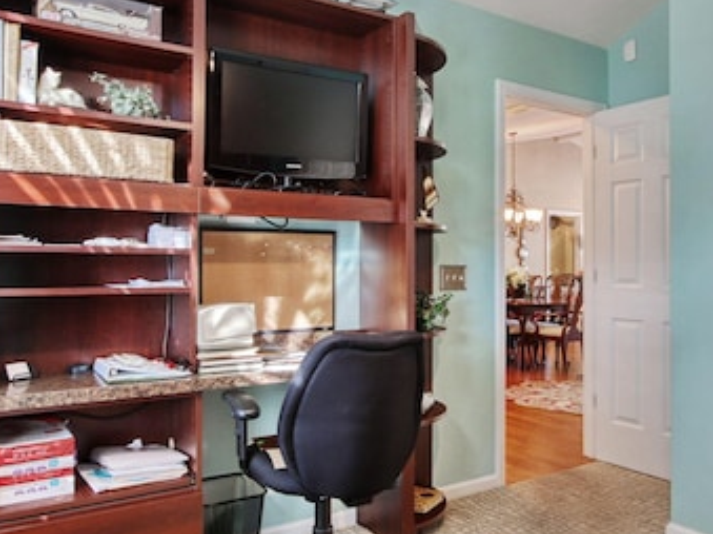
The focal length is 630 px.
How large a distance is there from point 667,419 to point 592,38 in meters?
2.39

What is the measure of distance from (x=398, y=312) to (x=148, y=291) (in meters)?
1.01

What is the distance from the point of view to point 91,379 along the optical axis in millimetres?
2299

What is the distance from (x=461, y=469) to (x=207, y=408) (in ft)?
4.78

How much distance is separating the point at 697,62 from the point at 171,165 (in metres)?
2.27

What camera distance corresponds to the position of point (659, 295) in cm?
353

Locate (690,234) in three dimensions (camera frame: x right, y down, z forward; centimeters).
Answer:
(151, -15, 269)

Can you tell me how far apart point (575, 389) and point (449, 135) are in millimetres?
3535

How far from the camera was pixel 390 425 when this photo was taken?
2160 mm

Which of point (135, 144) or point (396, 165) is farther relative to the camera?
point (396, 165)

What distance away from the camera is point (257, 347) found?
2.70 meters

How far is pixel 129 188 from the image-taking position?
2207 mm

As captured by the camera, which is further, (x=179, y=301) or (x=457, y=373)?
(x=457, y=373)

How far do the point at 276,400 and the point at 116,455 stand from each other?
765 millimetres

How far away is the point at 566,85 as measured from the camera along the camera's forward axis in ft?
12.4

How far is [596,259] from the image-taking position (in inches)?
154

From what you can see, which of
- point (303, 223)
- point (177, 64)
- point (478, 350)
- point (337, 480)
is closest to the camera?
point (337, 480)

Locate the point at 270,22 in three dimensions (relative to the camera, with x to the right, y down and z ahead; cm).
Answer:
(-38, -111, 283)

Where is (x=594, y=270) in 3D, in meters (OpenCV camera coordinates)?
(1.54, 0.02, 3.92)

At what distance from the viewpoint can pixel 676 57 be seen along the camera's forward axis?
273 centimetres

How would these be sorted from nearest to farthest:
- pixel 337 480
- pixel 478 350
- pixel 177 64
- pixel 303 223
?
pixel 337 480 → pixel 177 64 → pixel 303 223 → pixel 478 350

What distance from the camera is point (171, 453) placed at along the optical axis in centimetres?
236

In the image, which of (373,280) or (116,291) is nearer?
(116,291)
